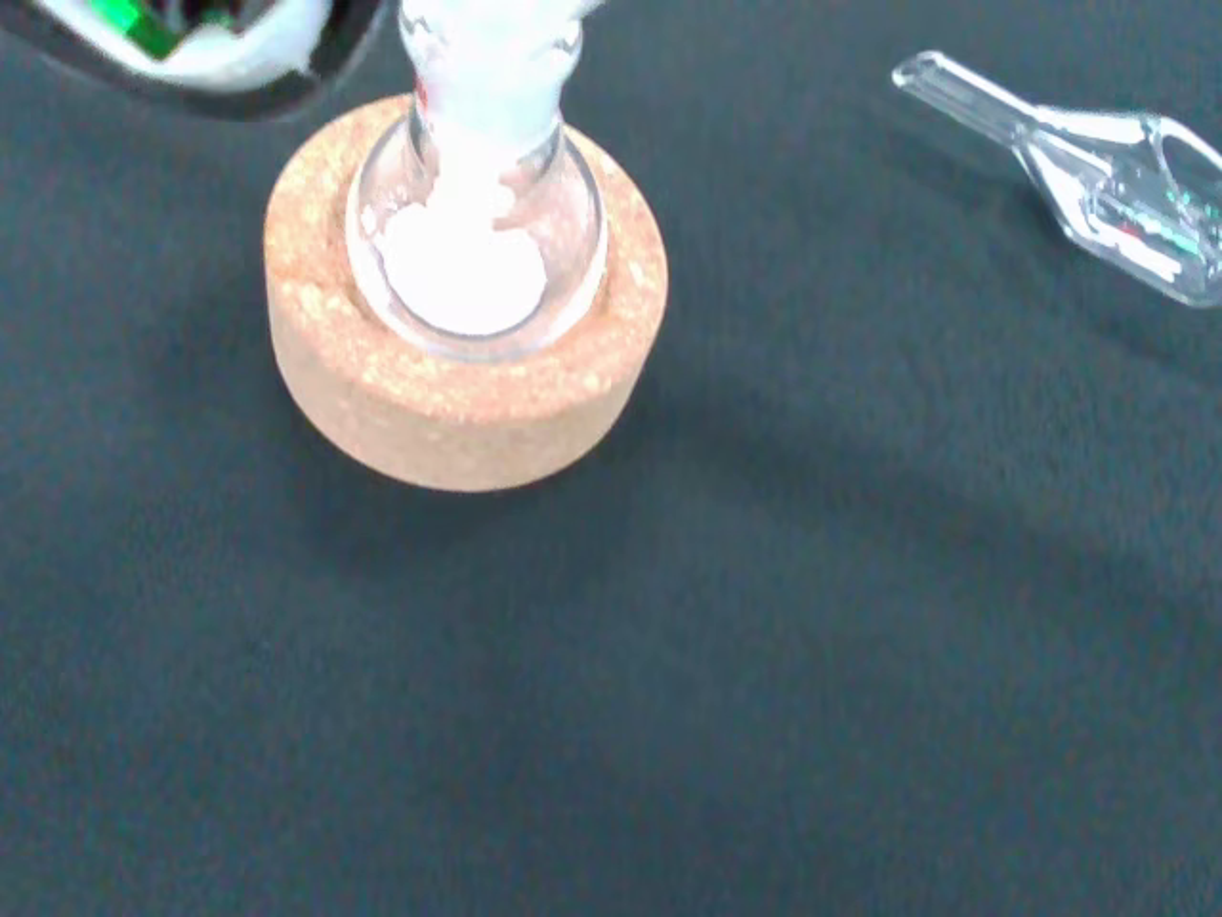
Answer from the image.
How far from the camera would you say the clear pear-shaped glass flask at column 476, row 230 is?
Roughly 21.1 centimetres from the viewpoint.
